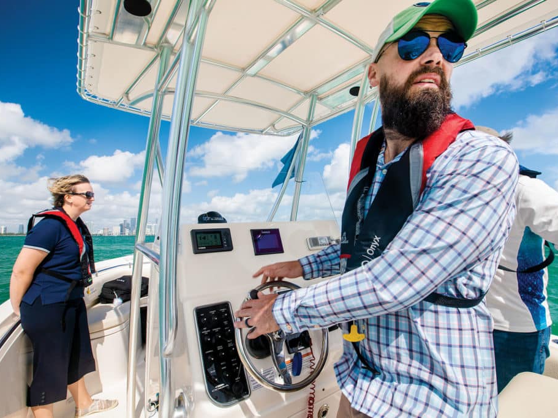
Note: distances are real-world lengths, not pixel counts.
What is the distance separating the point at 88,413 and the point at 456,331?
2.87 metres

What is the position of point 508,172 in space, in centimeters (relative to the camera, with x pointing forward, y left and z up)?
(61, -49, 8)

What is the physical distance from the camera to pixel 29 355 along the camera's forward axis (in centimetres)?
215

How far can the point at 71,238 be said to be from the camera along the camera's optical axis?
233cm

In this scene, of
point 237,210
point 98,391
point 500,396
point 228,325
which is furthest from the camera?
point 98,391

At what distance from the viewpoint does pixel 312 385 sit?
4.17 ft

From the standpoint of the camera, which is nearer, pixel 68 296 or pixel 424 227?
pixel 424 227

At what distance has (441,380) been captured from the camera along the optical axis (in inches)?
27.3

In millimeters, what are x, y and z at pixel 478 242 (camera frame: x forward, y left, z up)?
(587, -407, -68)

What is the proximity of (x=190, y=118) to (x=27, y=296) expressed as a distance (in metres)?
2.01

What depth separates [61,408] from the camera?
239 centimetres

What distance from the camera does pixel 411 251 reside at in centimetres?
60

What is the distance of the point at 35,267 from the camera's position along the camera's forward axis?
6.98 ft

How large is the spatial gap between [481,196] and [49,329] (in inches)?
104

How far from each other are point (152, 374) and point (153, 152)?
1.26m

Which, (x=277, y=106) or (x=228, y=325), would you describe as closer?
(x=228, y=325)

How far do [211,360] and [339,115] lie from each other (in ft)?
8.83

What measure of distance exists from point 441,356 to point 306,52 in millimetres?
2139

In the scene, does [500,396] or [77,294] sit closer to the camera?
[500,396]

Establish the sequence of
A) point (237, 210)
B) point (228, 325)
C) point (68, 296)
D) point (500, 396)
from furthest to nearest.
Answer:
point (68, 296)
point (237, 210)
point (228, 325)
point (500, 396)

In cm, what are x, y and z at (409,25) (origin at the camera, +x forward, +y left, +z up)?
(83, -37, 52)

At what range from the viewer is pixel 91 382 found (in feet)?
8.70

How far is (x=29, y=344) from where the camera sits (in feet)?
7.16
